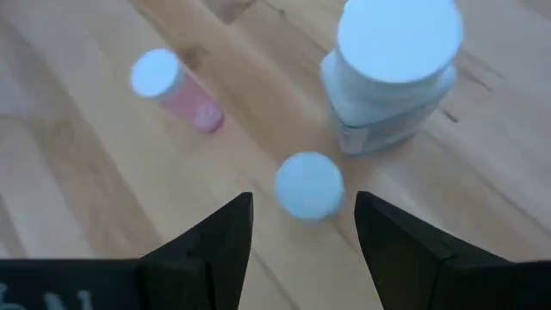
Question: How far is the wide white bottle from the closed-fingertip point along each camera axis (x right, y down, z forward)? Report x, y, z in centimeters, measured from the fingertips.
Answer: [2.6, -4.5, -1.9]

